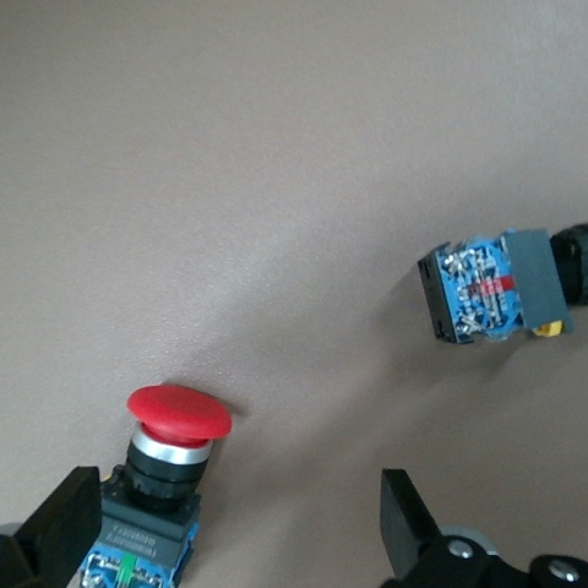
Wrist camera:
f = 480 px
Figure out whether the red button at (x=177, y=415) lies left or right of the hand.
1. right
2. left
2
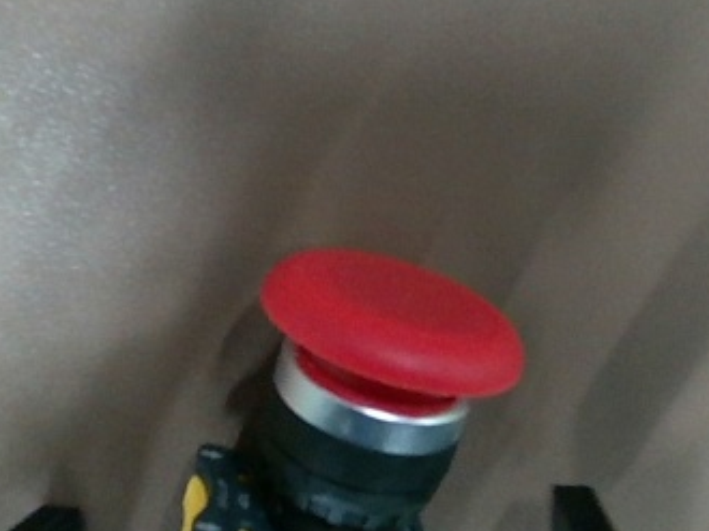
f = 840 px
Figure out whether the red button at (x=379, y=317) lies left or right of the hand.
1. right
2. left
1
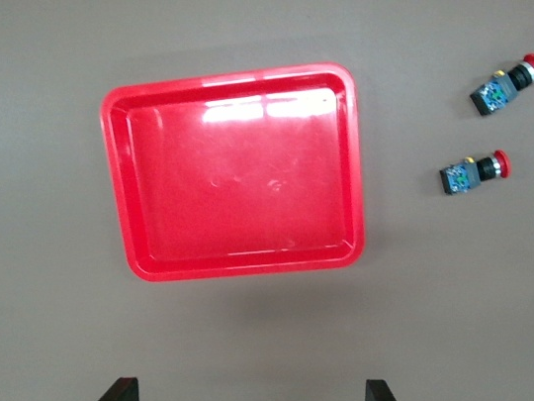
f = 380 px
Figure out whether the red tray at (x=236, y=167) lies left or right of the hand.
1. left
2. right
1
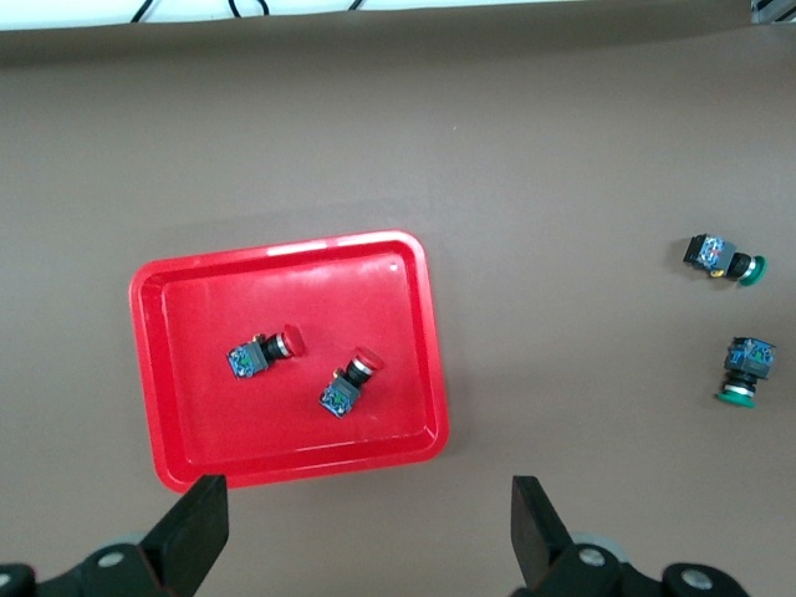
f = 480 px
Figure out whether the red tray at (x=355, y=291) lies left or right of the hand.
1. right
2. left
2
